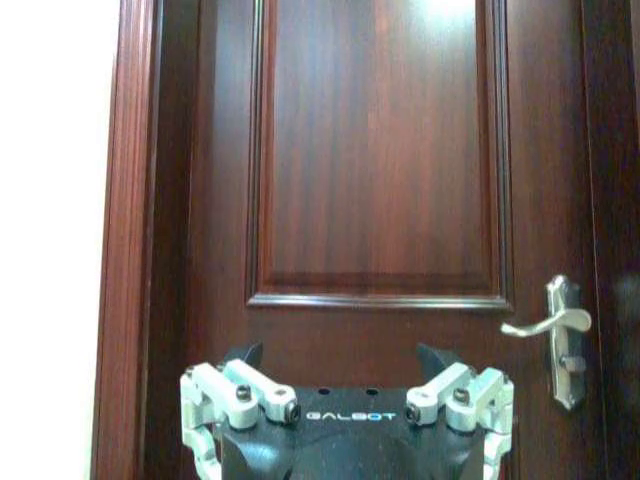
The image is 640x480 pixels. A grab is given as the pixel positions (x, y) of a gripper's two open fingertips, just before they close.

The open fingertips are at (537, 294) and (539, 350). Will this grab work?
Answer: Yes

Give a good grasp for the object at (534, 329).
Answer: [[534, 307], [538, 339]]

